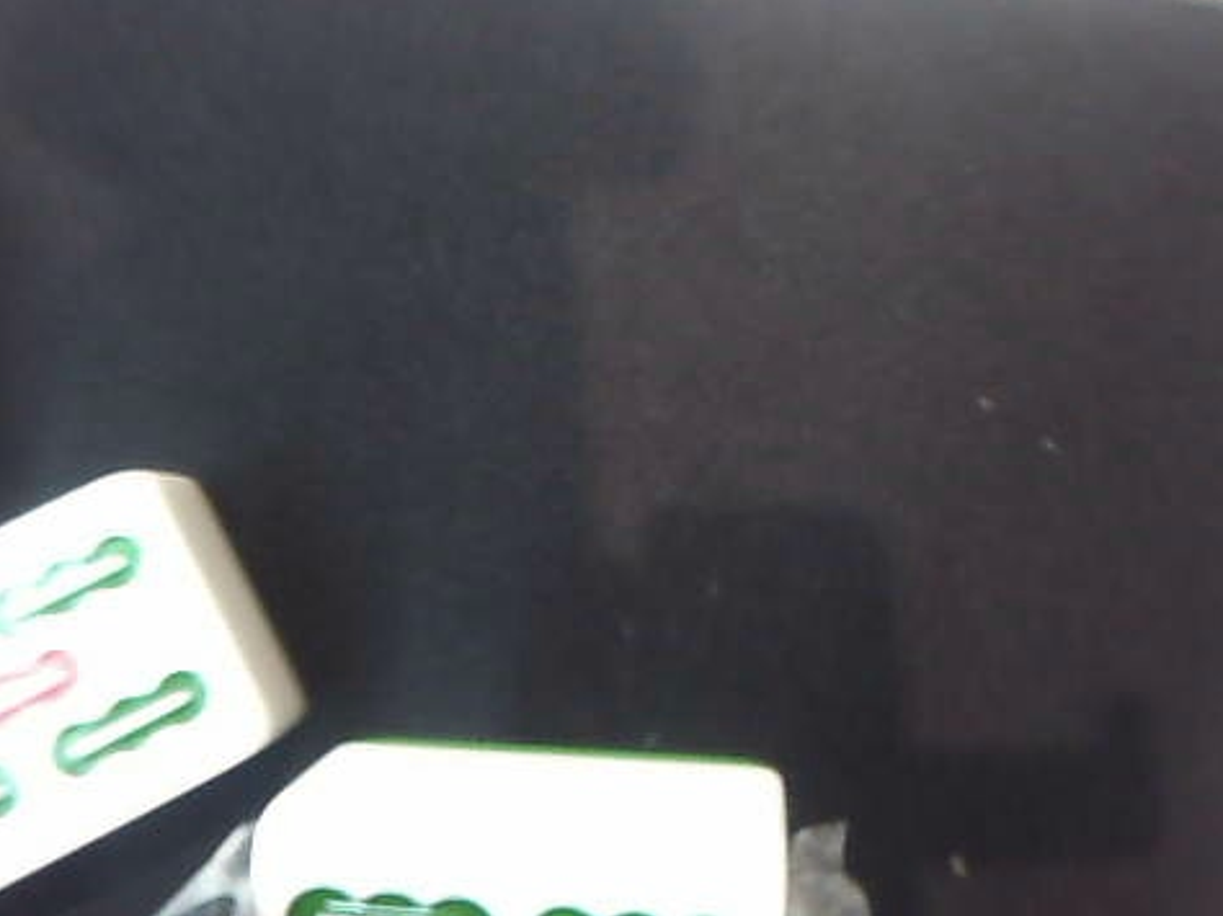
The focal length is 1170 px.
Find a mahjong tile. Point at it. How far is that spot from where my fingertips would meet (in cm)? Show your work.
Where the fingertips would meet: at (521, 895), depth ~ 9.5 cm
Mahjong tile: at (525, 901), depth ~ 9.4 cm
Ahead = object depth - fingertip depth = 9.4 - 9.5 = -0.1 cm
Right of the fingertips ~ 0.0 cm
Down from the fingertips ~ 0.0 cm
Straight-line distance = sqrt(ahead**2 + right**2 + down**2) = sqrt((-0.1)**2 + 0.0**2 + 0.0**2) = 0.1 cm
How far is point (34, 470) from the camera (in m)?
0.15
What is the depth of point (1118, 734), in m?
0.15
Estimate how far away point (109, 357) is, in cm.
15.0
